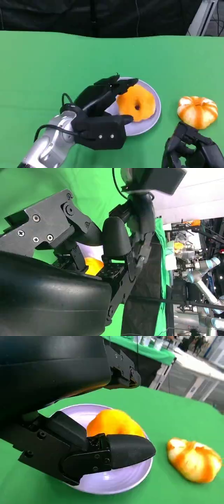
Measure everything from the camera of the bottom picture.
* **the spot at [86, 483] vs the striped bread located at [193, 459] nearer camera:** The spot at [86, 483].
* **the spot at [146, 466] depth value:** 22.4 cm.
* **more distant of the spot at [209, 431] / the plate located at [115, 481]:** The spot at [209, 431].
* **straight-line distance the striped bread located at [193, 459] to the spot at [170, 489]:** 7.1 cm.
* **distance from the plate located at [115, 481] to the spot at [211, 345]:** 720.0 cm.
